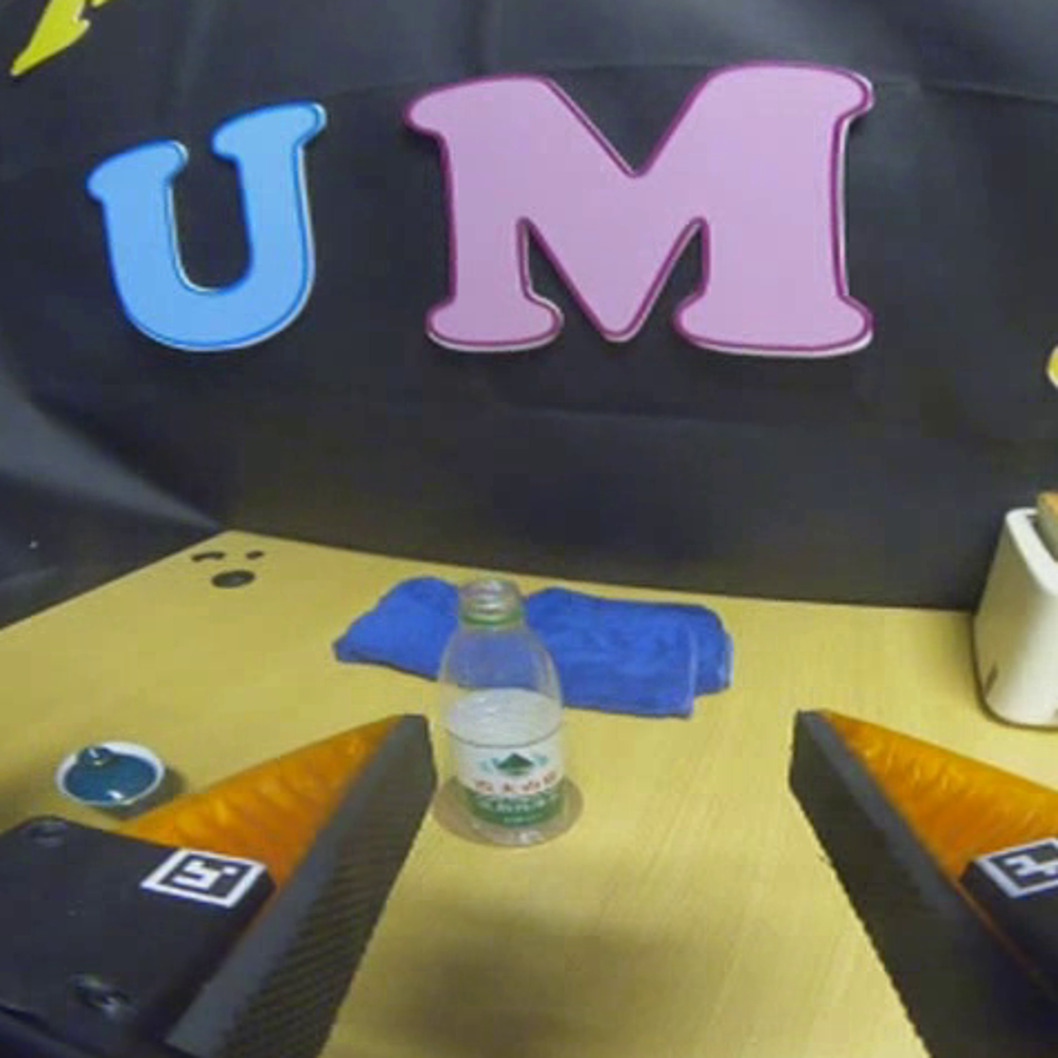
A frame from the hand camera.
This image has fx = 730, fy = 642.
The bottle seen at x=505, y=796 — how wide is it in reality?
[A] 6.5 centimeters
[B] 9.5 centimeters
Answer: A
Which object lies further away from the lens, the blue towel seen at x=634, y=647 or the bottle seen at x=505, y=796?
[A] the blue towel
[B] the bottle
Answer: A
